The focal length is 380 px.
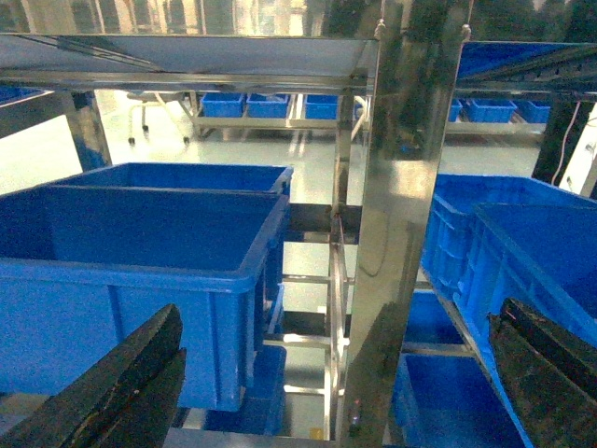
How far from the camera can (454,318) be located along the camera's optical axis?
606mm

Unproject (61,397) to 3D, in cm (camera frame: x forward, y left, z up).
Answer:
(6.7, 4.4, -3.0)

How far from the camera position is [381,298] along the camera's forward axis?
24.3 centimetres

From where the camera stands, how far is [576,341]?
0.080 metres

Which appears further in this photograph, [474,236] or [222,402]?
[474,236]

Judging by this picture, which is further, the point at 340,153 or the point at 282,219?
the point at 340,153

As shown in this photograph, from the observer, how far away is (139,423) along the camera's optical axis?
0.257 feet

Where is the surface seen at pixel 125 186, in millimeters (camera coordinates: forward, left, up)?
(1011, 487, 124)

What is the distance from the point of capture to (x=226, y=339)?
37.8 cm

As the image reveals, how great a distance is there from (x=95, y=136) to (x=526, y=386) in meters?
1.116

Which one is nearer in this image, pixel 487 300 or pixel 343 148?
pixel 487 300

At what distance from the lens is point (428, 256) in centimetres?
75.6

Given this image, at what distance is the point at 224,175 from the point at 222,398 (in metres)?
0.710

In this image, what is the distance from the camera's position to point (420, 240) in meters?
0.229

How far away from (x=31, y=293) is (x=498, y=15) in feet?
1.432

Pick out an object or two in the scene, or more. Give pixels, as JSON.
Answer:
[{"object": "steel post", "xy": [396, 234]}, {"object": "bin", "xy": [141, 271]}]

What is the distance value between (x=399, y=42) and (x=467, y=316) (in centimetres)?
49.3

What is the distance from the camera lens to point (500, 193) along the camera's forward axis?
39.79 inches
